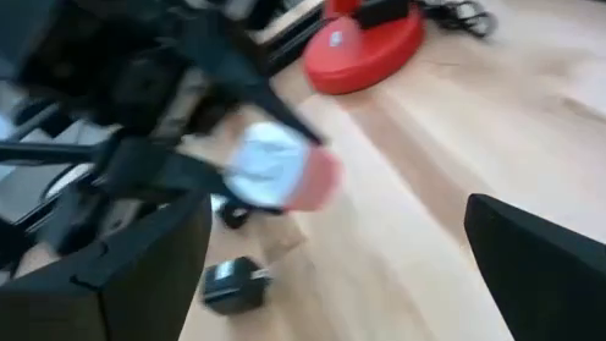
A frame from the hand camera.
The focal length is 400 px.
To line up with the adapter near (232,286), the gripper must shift left.
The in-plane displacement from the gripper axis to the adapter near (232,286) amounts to 6.3 cm to the left and 14.6 cm down.
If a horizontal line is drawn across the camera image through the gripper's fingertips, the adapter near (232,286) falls below it.
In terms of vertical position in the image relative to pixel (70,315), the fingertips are further up.
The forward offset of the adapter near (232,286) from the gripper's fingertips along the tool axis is 13.9 cm.
